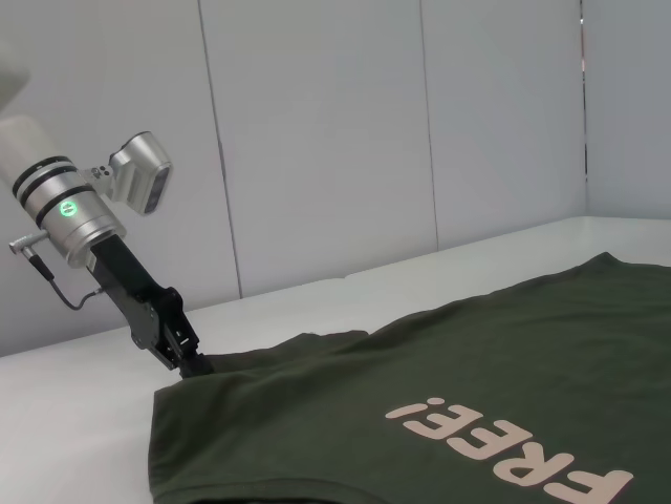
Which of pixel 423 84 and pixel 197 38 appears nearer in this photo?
pixel 197 38

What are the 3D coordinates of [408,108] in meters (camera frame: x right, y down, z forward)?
(0.114, -0.250, 1.090)

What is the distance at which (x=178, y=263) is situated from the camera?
0.91m

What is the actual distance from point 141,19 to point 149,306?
1.622 ft

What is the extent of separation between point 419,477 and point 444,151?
0.83 metres

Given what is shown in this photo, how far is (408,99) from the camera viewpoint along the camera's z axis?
108.8cm

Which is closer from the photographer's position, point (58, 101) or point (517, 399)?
point (517, 399)

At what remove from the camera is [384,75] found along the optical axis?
1.06m

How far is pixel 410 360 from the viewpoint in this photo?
0.59 metres

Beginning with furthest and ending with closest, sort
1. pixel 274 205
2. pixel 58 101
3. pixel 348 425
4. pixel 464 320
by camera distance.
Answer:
1. pixel 274 205
2. pixel 58 101
3. pixel 464 320
4. pixel 348 425

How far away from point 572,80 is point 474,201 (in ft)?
1.10

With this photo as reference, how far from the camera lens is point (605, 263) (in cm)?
85.6

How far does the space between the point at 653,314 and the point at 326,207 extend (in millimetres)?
525

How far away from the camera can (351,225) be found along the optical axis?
1053 millimetres

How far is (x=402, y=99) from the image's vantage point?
1.08 meters

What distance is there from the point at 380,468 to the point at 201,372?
20.6 centimetres

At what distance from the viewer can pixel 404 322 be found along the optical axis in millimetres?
668

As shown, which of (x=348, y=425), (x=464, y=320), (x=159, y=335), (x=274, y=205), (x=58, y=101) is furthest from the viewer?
(x=274, y=205)

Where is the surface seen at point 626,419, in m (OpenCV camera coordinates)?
(0.193, 0.112, 0.435)

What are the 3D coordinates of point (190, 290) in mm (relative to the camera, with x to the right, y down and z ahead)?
(-218, 51, 917)

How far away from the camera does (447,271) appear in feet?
3.18

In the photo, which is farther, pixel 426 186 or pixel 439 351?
pixel 426 186

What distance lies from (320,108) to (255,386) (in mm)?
590
